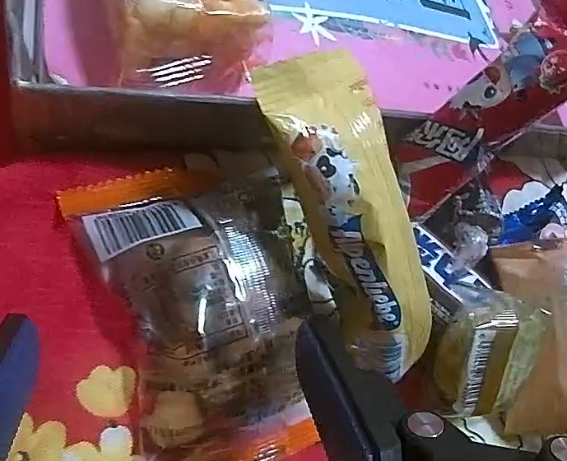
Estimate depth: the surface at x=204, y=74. 0.148 m
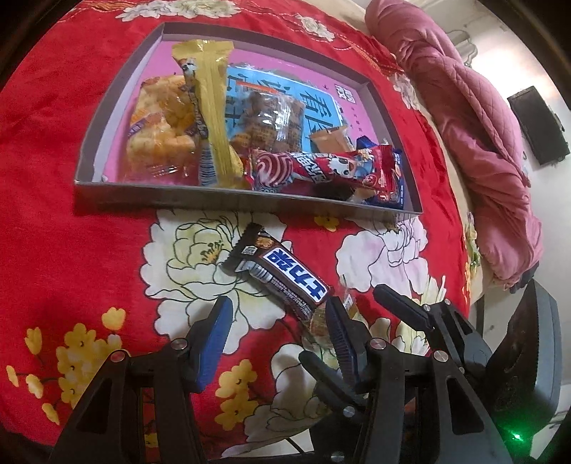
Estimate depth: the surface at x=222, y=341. 0.097 m
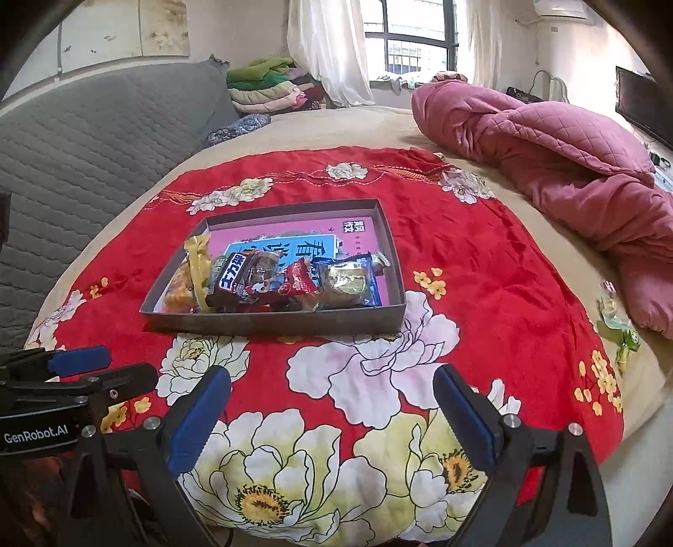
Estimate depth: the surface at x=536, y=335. 0.213 m
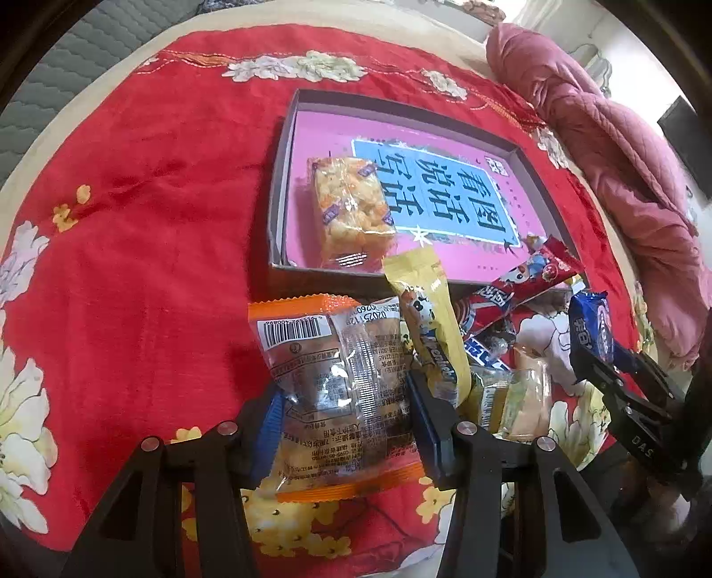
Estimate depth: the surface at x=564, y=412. 0.175 m
